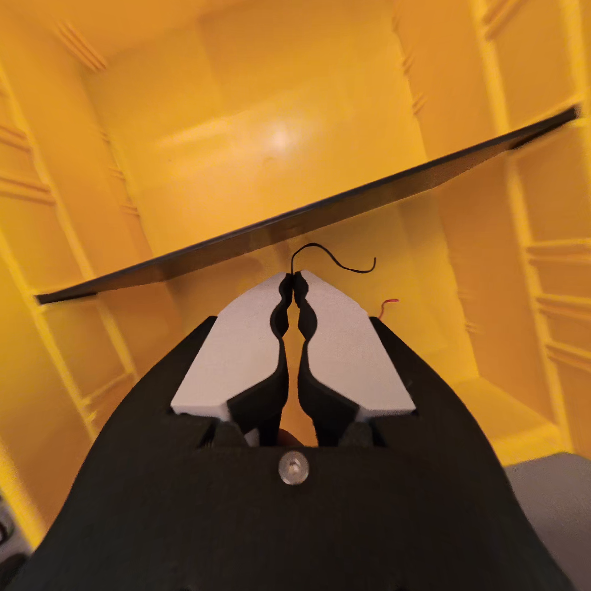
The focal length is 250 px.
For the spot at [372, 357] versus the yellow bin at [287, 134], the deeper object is the yellow bin at [287, 134].
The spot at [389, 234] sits 0.159 meters from the camera.
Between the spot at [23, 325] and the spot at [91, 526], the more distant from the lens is the spot at [23, 325].
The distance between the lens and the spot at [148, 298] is 0.149 meters.
